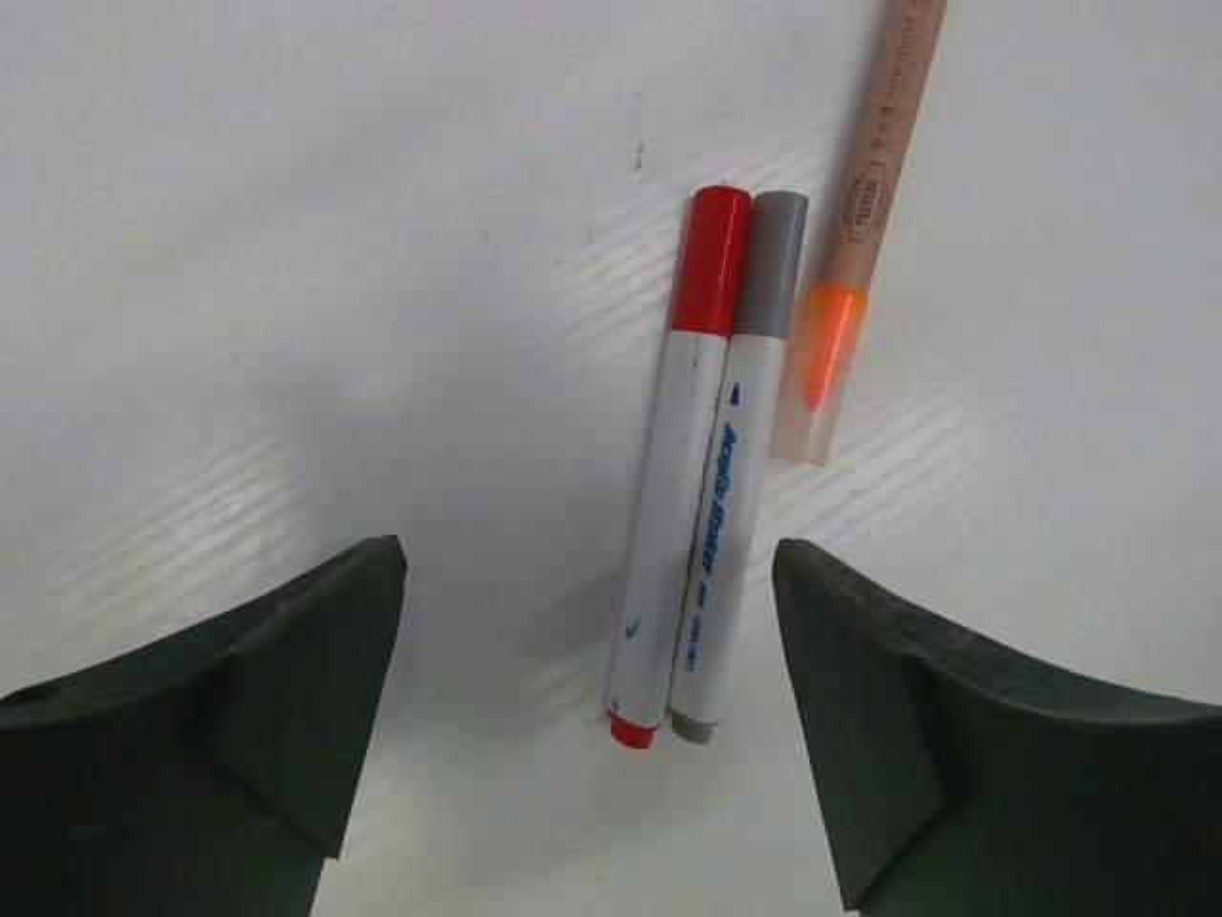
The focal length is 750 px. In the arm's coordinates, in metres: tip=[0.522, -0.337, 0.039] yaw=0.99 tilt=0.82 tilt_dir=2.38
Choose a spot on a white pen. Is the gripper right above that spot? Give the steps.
White pen: pixel (778, 211)
Where the gripper would land: (575, 536)
Offset right in the image ≈ 0.041 m
Offset up in the image ≈ 0.069 m
Image right, in the arm's axes = (cos(yaw), sin(yaw)) = (cos(0.99), sin(0.99)) = (0.549, 0.836)
Image up, in the arm's axes = (-sin(yaw), cos(yaw)) = (-0.836, 0.549)
Move = offset right × image right + offset up × image up = 0.041 × (0.549, 0.836) + 0.069 × (-0.836, 0.549) = (-0.035, 0.072) m
New position = tip + move = (0.522, -0.337) + (-0.035, 0.072) = (0.487, -0.265) m
Length of the move = √((-0.035)² + 0.072²) = 0.080 m
Lined up (within 0.02 m)? 0.080 ≥ 0.02, so no
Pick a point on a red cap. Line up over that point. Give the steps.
Red cap: pixel (715, 253)
Where the gripper would land: (575, 536)
Offset right in the image ≈ 0.028 m
Offset up in the image ≈ 0.060 m
Image right, in the arm's axes = (cos(yaw), sin(yaw)) = (cos(0.99), sin(0.99)) = (0.549, 0.836)
Image up, in the arm's axes = (-sin(yaw), cos(yaw)) = (-0.836, 0.549)
Move = offset right × image right + offset up × image up = 0.028 × (0.549, 0.836) + 0.060 × (-0.836, 0.549) = (-0.035, 0.056) m
New position = tip + move = (0.522, -0.337) + (-0.035, 0.056) = (0.487, -0.281) m
Length of the move = √((-0.035)² + 0.056²) = 0.066 m
Lined up before the move (within 0.02 m)? 0.066 ≥ 0.02, so no
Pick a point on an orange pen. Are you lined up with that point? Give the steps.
Orange pen: pixel (821, 352)
Where the gripper would land: (575, 536)
Offset right in the image ≈ 0.052 m
Offset up in the image ≈ 0.040 m
Image right, in the arm's axes = (cos(yaw), sin(yaw)) = (cos(0.99), sin(0.99)) = (0.549, 0.836)
Image up, in the arm's axes = (-sin(yaw), cos(yaw)) = (-0.836, 0.549)
Move = offset right × image right + offset up × image up = 0.052 × (0.549, 0.836) + 0.040 × (-0.836, 0.549) = (-0.005, 0.065) m
New position = tip + move = (0.522, -0.337) + (-0.005, 0.065) = (0.517, -0.272) m
Length of the move = √((-0.005)² + 0.065²) = 0.065 m
Lined up (within 0.02 m)? 0.065 ≥ 0.02, so no
